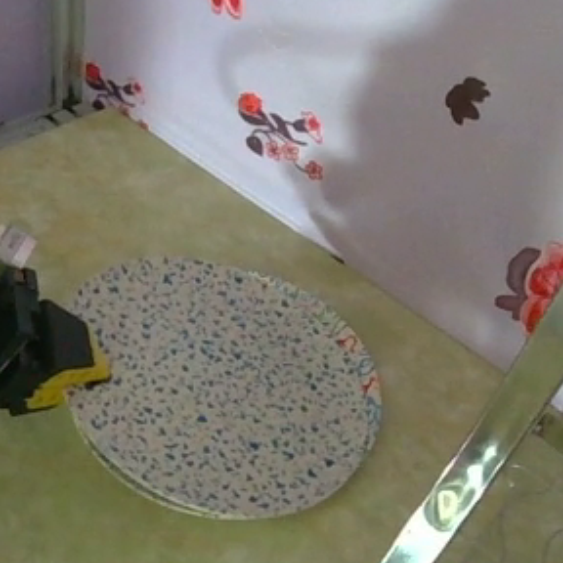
Hey, how wide's the blue-speckled plate seen at x=239, y=405? [cm] Answer in JSON.
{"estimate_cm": 22.2}
